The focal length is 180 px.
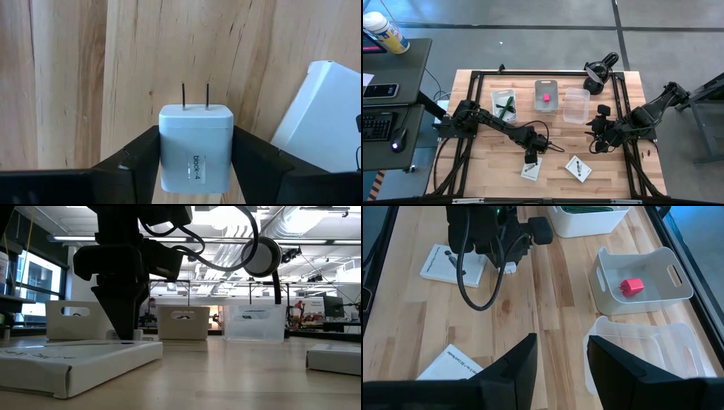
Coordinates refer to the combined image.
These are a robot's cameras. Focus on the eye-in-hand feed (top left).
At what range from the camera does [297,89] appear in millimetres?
112

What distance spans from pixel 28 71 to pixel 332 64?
17.6 centimetres

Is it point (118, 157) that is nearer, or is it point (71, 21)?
point (118, 157)

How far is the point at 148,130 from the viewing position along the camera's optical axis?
0.313ft

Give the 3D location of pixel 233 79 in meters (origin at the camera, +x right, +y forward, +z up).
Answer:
(0.031, 0.112, 0.015)

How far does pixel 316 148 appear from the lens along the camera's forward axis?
103 millimetres

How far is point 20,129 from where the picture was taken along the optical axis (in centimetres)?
12.3

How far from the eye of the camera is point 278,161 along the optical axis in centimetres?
6.5

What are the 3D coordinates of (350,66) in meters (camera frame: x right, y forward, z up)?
(0.101, 0.109, 0.022)

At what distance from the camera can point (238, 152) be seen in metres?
0.090

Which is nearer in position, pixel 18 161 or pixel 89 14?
pixel 89 14

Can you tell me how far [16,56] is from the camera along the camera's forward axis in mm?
112

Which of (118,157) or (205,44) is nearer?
(118,157)

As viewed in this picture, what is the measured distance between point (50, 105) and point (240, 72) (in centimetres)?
12.4

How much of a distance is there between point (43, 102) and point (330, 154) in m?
0.179

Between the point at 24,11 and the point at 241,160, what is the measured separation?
147 mm

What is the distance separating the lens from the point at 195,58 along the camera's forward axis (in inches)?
4.32
